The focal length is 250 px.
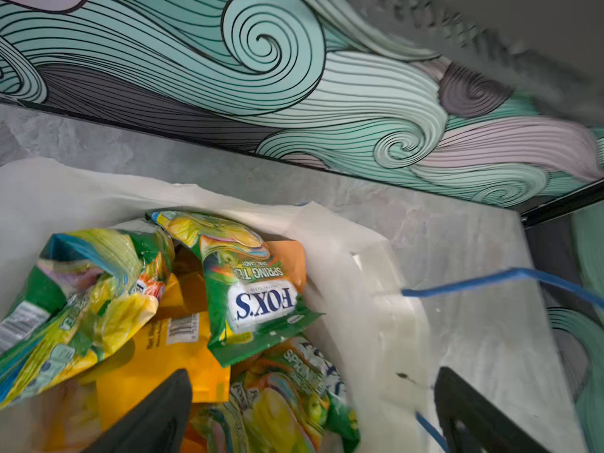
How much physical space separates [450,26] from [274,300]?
23.9 cm

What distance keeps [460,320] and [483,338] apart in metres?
0.059

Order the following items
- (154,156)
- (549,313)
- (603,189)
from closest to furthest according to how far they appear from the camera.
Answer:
(154,156), (603,189), (549,313)

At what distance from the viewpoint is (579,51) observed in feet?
0.540

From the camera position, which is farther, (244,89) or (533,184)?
(533,184)

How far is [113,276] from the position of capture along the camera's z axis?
17.5cm

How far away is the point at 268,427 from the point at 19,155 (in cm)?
49.2

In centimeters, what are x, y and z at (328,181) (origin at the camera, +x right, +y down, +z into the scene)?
(5.5, -8.5, 52.3)

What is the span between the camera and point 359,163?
539 mm

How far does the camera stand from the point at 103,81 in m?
0.400

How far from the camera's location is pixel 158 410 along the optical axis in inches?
2.88

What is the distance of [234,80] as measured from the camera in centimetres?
39.1

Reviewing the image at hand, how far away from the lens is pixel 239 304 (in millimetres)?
215

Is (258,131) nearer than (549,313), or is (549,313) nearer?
(258,131)

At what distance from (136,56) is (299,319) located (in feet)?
1.299

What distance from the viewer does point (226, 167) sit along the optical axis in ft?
1.551

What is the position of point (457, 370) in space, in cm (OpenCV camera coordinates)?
(28.9, 24.9, 45.4)
